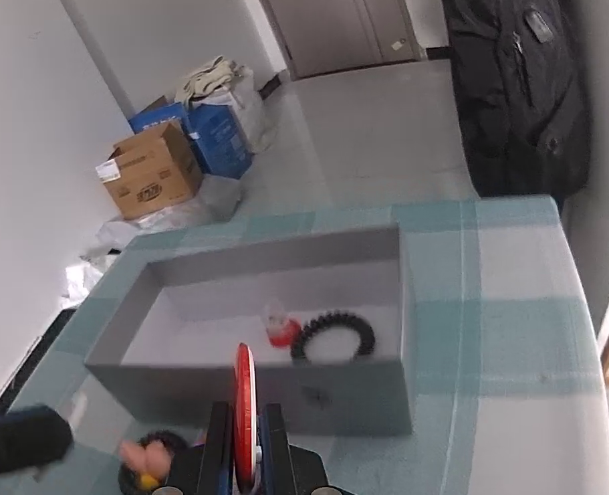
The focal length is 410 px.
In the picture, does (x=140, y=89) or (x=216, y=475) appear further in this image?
(x=140, y=89)

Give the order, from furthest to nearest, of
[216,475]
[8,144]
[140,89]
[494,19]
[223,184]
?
[140,89], [223,184], [8,144], [494,19], [216,475]

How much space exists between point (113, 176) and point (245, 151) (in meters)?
0.574

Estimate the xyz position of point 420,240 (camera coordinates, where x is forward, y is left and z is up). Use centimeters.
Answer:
(31.3, -9.1, 0.7)

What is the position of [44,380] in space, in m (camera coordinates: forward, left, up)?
(0.302, 0.232, -0.114)

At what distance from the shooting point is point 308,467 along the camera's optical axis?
0.281ft

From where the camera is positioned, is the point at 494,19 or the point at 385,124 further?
the point at 385,124

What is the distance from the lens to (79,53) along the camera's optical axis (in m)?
1.159

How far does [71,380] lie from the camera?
294 mm

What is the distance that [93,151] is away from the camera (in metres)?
1.227

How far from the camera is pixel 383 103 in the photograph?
6.014 ft

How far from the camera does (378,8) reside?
2140mm

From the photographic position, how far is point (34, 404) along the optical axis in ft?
0.918

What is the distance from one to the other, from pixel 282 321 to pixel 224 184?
1139mm

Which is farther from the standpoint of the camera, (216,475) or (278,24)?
(278,24)

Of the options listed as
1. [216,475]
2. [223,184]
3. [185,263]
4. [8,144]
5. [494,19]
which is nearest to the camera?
[216,475]

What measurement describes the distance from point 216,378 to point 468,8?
0.432 metres

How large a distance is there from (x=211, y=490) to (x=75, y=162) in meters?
1.337

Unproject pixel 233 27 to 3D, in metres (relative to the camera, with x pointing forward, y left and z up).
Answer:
(2.128, 0.360, 1.293)

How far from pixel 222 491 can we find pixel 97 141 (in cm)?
141.4

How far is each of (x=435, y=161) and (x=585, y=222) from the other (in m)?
0.849

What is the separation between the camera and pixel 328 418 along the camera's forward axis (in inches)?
7.48

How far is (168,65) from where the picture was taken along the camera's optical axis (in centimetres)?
163.1
